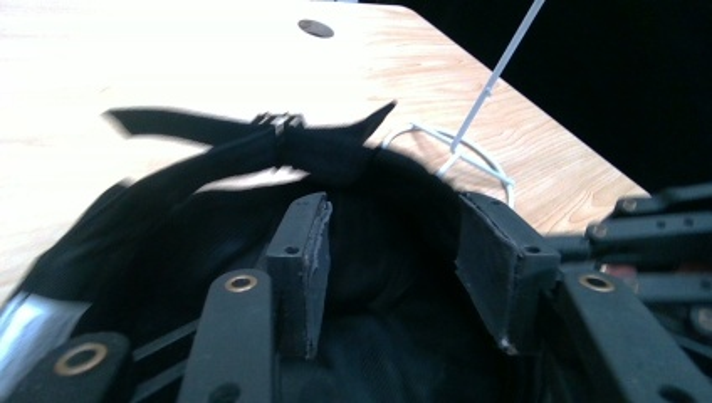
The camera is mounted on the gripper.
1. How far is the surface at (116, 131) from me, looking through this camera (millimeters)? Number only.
261
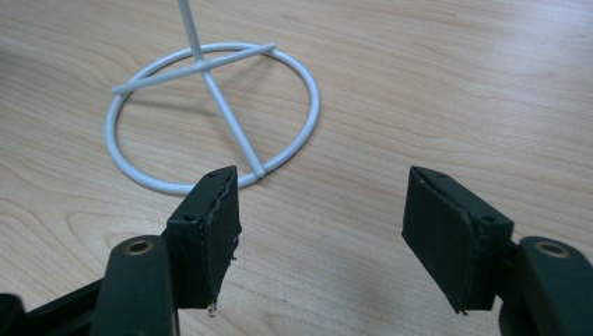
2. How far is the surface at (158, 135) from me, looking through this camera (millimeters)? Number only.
183
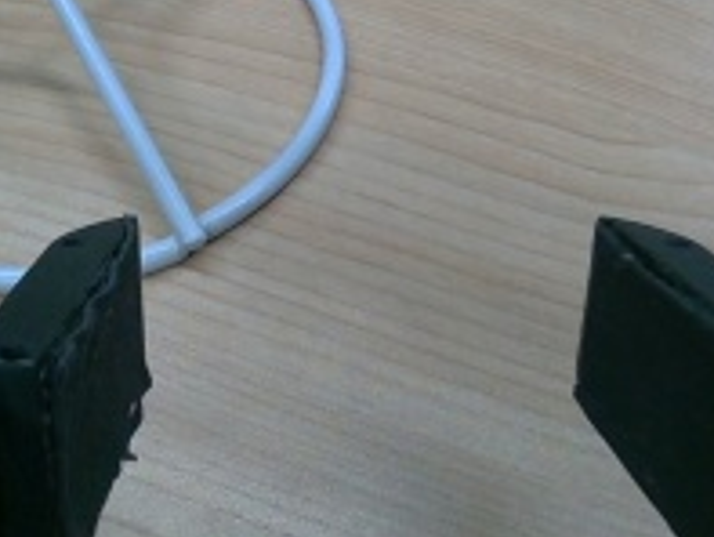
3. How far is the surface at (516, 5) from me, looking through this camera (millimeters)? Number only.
207
